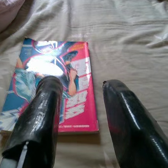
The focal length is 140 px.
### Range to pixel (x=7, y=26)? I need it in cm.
It's 33 centimeters away.

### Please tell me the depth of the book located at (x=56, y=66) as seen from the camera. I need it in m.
Looks like 0.27 meters.

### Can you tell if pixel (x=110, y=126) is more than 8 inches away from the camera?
no

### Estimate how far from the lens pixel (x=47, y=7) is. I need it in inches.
Roughly 16 inches.

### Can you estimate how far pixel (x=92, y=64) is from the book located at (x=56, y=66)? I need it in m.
0.08 meters

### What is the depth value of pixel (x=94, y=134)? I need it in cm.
The depth is 21 centimeters.

